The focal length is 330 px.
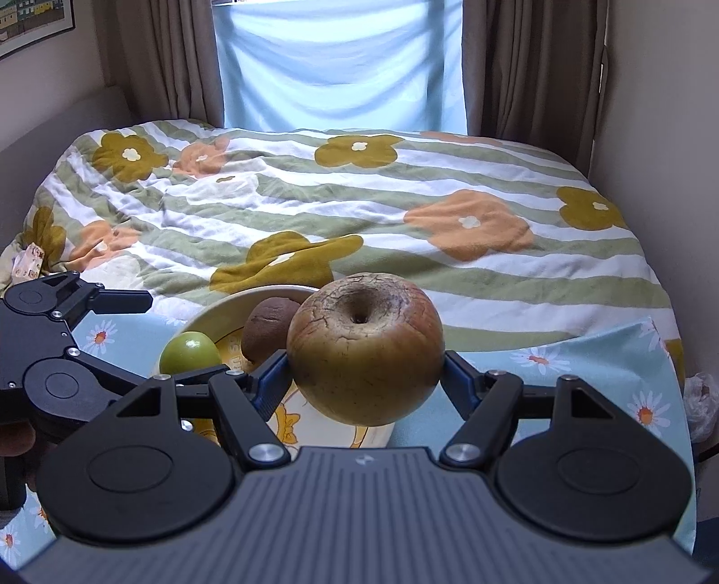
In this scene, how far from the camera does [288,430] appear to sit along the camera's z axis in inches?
8.90

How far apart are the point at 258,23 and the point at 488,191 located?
1224 millimetres

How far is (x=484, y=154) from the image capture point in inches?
37.56

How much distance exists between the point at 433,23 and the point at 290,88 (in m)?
0.689

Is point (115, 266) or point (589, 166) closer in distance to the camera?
point (115, 266)

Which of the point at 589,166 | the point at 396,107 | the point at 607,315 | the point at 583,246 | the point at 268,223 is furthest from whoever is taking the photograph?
the point at 396,107

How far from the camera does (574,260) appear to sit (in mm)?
589

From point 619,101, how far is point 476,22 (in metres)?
0.582

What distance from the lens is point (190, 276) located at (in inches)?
24.93

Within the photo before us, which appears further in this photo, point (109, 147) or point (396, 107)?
point (396, 107)

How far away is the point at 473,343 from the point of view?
49.1 cm

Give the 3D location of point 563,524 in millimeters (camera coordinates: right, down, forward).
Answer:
(31, 38, 33)

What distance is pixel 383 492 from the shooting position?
0.047 meters

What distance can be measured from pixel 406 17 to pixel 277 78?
628mm

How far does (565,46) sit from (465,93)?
1.555ft

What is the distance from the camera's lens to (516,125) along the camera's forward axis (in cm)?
114.4

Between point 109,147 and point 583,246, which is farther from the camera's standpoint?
point 109,147

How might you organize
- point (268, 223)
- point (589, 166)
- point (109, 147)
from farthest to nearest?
1. point (589, 166)
2. point (109, 147)
3. point (268, 223)

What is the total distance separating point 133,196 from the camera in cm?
88.6

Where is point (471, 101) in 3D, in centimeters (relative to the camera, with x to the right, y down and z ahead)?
(43.3, -69.6, 116.1)

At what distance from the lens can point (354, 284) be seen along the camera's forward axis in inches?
5.29

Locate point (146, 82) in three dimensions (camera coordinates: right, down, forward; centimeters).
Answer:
(-101.4, -90.8, 113.0)

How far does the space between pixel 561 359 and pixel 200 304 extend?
1.863 ft
